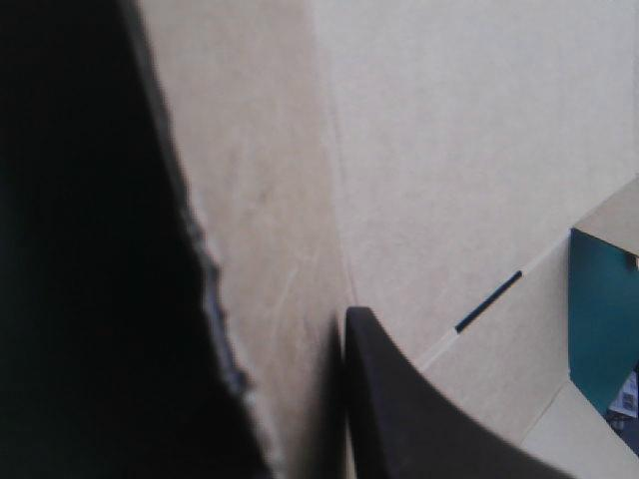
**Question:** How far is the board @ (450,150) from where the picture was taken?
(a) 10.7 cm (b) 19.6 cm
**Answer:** (b)

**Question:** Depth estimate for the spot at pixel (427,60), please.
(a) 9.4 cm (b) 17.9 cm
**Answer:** (b)

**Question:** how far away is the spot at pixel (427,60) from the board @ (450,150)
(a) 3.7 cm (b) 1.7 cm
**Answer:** (a)

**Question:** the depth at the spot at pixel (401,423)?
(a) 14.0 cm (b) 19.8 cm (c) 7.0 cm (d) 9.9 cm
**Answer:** (c)

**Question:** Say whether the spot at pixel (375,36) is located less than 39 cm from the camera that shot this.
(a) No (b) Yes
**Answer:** (b)

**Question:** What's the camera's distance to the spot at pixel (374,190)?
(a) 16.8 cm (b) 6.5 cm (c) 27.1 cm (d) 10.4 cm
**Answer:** (a)

